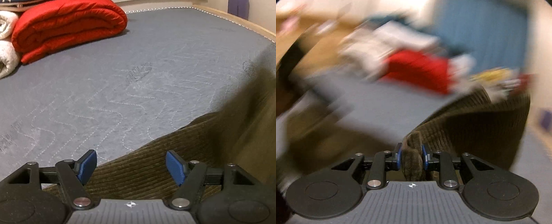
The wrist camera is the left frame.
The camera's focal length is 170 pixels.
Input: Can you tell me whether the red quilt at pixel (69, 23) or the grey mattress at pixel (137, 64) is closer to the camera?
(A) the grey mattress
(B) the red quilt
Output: A
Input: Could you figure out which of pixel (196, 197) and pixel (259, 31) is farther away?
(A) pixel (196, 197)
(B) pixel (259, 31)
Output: B
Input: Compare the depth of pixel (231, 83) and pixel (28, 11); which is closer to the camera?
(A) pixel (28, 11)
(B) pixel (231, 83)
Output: B
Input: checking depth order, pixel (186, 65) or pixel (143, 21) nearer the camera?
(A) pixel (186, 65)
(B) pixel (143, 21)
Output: A
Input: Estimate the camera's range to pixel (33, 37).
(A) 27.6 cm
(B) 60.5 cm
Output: B
